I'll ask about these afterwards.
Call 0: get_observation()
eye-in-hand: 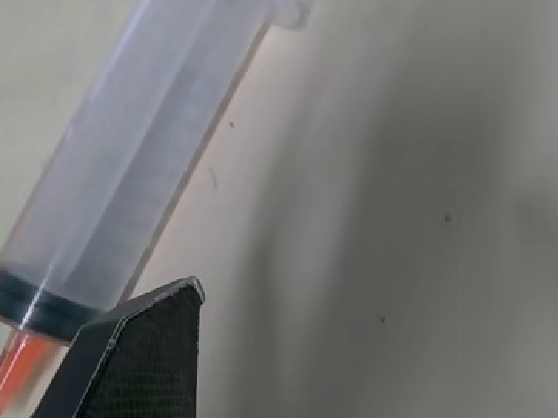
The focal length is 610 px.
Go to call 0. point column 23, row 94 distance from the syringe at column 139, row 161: 64 millimeters.
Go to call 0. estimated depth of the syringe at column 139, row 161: 185 millimeters.
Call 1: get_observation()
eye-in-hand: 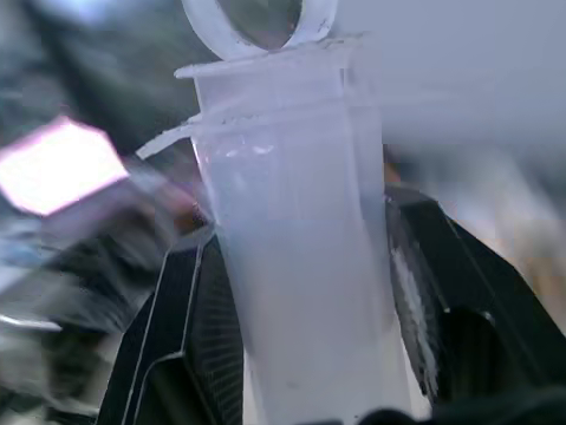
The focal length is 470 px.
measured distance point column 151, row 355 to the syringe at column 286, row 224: 34 millimeters.
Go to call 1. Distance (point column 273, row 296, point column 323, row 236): 16 millimeters.
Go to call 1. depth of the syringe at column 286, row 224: 86 millimeters.
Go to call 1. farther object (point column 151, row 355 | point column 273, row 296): Point column 273, row 296.
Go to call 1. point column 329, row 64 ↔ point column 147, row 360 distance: 55 millimeters.
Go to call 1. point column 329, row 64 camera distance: 79 millimeters.
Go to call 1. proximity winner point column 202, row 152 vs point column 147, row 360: Point column 147, row 360.
